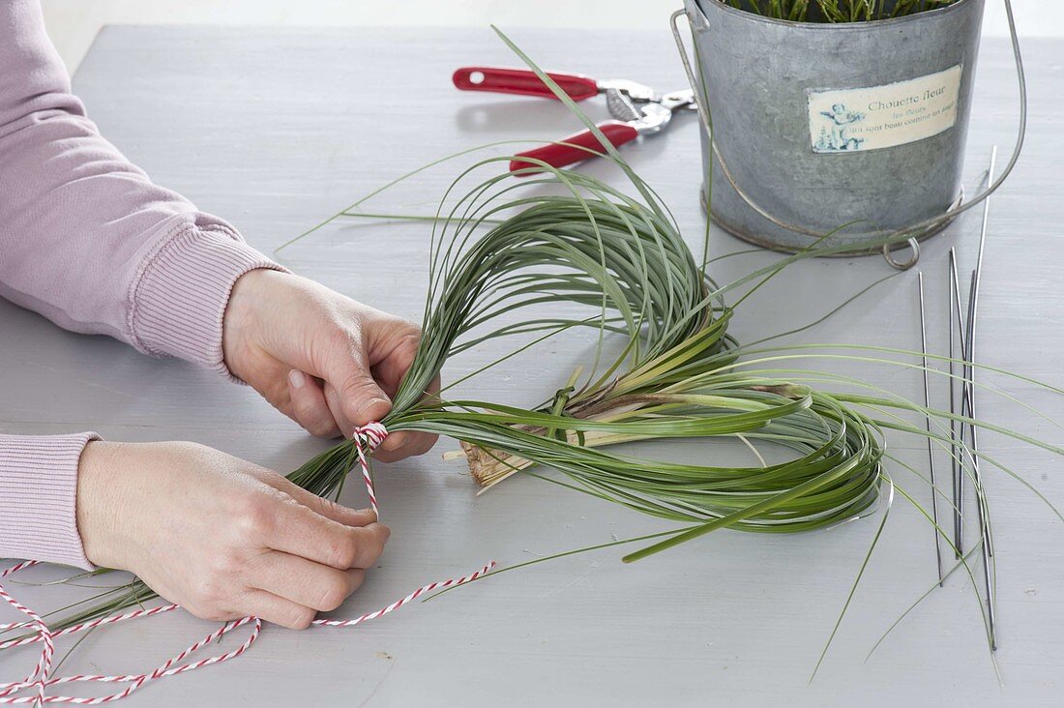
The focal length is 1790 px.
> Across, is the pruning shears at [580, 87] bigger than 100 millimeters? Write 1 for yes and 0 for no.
0
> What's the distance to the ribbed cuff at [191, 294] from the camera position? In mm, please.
1042 millimeters.
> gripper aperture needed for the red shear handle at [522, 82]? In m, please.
0.019 meters.
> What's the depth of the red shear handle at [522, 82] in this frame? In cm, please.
131.9 centimeters.
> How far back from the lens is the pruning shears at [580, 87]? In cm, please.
129.9 centimeters.
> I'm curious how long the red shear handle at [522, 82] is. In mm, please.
108 millimeters.
